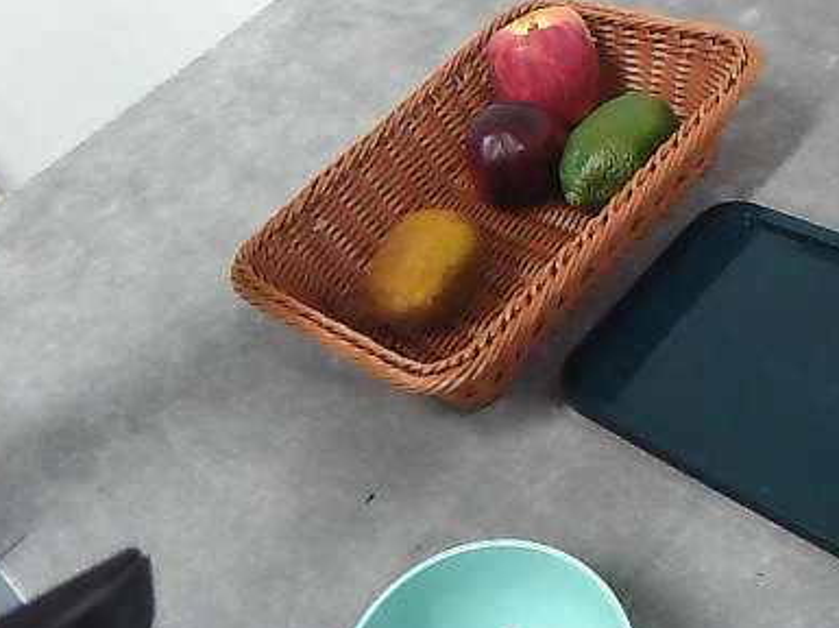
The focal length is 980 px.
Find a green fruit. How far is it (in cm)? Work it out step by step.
Location: (613, 145)
Edges: (563, 194), (658, 98)
Size in the image = √((658 - 563)² + (194 - 98)²) = 135 px
Real size ≈ 7.6 cm
Distance = focal length · real size / size in the image = 980 · 7.6 / 135 = 55.2 cm
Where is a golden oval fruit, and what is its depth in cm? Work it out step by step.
Location: (421, 262)
Edges: (423, 210), (423, 328)
Size in the image = 328 - 210 = 118 px
Real size ≈ 6.9 cm
Distance = focal length · real size / size in the image = 980 · 6.9 / 118 = 57.3 cm
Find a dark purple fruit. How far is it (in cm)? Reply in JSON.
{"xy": [511, 151], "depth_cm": 56.3}
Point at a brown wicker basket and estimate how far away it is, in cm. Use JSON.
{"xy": [343, 234], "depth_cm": 59.9}
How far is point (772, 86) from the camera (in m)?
0.634
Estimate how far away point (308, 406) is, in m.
0.559
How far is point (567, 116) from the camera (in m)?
0.602
